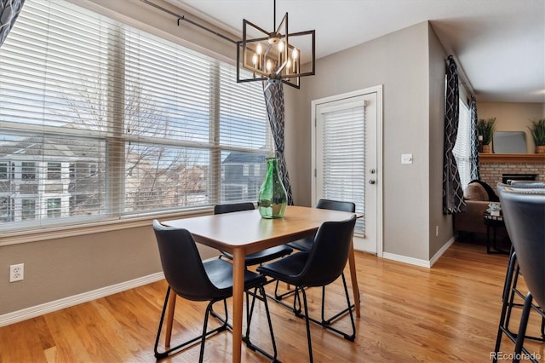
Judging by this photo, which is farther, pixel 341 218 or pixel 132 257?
pixel 132 257

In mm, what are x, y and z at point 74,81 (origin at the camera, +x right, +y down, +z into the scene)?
(-1546, -782, 2137)

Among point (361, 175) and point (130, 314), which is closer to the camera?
point (130, 314)

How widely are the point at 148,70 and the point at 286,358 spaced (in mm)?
2605

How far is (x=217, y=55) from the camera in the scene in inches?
123

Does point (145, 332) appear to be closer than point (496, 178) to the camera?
Yes

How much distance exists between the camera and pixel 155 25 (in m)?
2.61

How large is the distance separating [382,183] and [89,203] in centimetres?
308

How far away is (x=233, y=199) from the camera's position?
3400mm

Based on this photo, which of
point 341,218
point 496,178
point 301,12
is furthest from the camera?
point 496,178

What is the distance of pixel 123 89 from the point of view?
240 centimetres

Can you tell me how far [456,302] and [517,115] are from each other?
6404 mm

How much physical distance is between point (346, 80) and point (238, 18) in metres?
1.62

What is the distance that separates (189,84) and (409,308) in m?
2.89

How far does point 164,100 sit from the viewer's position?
269cm

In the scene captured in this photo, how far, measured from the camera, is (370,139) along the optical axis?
3512 millimetres

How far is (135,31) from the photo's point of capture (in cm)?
248

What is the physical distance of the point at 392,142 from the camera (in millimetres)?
3312

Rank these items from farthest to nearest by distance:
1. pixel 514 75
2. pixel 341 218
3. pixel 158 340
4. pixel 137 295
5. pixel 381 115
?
pixel 514 75 → pixel 381 115 → pixel 137 295 → pixel 341 218 → pixel 158 340

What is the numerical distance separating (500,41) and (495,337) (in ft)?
12.1

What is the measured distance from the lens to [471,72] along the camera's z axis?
4.64 meters

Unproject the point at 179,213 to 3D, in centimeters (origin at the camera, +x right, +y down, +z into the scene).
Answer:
(-95, 33, 279)

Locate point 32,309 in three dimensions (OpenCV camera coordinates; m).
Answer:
(-1.71, 0.91, 1.95)
